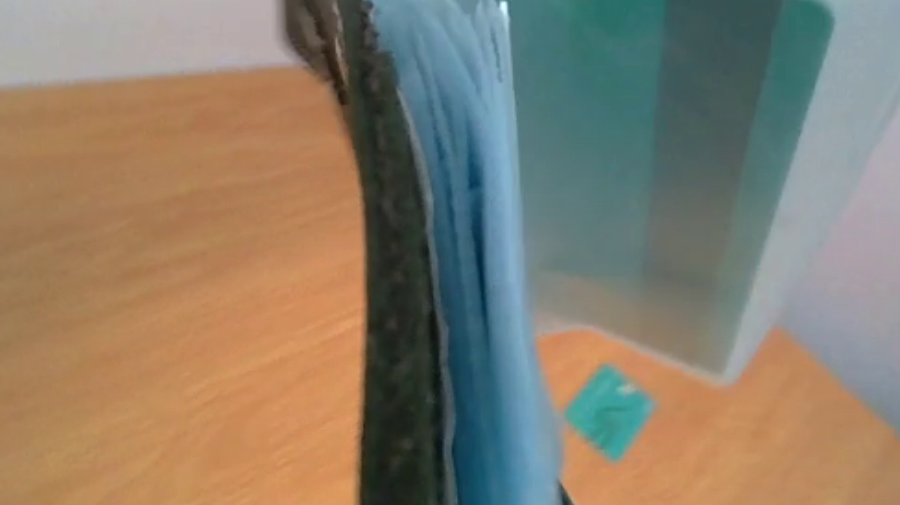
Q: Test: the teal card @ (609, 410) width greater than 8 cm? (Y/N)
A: N
